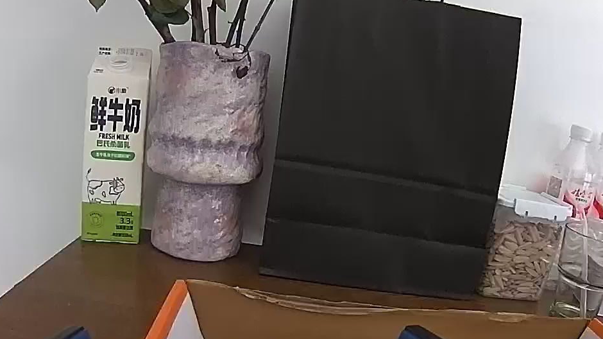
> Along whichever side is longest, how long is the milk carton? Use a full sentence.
End to end, the milk carton spans about 9.2in.
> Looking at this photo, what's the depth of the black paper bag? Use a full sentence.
The black paper bag lies at roughly 19.1in from the camera.
